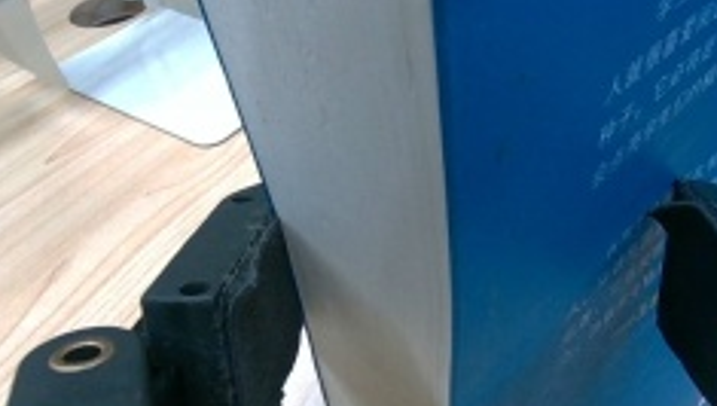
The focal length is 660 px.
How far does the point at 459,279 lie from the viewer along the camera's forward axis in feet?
0.212

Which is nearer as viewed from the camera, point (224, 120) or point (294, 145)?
point (294, 145)

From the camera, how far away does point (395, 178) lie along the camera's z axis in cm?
6.4

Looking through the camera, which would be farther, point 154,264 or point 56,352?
point 154,264

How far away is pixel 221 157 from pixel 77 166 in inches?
2.63

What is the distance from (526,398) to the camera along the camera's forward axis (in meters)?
0.097

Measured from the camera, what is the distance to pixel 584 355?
0.301 feet

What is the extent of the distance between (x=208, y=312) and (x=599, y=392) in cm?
7.0

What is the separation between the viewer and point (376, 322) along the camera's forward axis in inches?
3.25

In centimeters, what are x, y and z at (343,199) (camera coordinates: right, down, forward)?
(-0.1, 0.0, 7.4)

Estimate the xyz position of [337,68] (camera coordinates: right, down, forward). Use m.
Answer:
(-0.002, -0.012, 0.063)

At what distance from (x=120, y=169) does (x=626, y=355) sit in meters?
0.261

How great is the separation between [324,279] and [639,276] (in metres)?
0.046

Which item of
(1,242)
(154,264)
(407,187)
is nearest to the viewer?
(407,187)

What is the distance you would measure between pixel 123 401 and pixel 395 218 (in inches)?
1.24

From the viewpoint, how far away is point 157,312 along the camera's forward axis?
3.00 inches

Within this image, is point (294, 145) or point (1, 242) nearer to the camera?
point (294, 145)

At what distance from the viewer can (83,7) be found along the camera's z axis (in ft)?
1.464

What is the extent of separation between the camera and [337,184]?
0.074 m

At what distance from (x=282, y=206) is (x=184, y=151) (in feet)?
0.793

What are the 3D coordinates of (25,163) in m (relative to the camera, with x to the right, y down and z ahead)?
(-0.152, -0.018, 0.328)

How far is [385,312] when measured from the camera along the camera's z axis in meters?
0.079

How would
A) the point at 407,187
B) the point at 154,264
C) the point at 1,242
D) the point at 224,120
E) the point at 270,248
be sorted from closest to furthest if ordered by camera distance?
1. the point at 407,187
2. the point at 270,248
3. the point at 154,264
4. the point at 1,242
5. the point at 224,120
